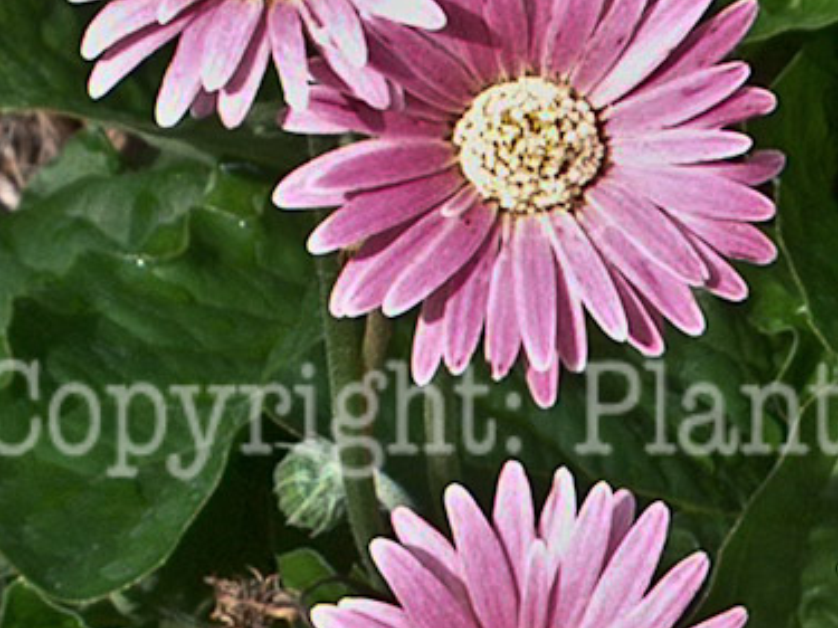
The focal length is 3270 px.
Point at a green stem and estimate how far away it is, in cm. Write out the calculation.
Location: (340, 381)
Endpoints: (327, 255), (367, 568)
Apparent span = sqrt((367 - 327)**2 + (568 - 255)**2) = 316 px
Real span ~ 5.4 cm
Distance from the camera = focal length * real span / apparent span = 3270 * 5.4 / 316 = 55.9 cm
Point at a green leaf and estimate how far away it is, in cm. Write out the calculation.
Location: (139, 367)
Endpoints: (41, 586), (220, 175)
Apparent span = sqrt((220 - 41)**2 + (586 - 175)**2) = 448 px
Real span ~ 9.0 cm
Distance from the camera = focal length * real span / apparent span = 3270 * 9.0 / 448 = 65.7 cm
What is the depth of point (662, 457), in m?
0.649
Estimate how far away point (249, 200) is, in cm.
67.3
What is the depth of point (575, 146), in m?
0.549
